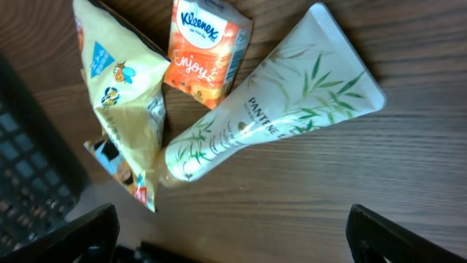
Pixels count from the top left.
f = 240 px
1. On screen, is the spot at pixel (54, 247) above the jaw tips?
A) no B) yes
A
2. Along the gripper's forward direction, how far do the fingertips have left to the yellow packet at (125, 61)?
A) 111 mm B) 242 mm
A
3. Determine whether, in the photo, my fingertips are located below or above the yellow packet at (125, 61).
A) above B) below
B
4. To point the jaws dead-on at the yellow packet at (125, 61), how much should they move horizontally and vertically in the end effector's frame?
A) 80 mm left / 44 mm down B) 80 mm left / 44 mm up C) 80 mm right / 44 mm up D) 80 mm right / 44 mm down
B
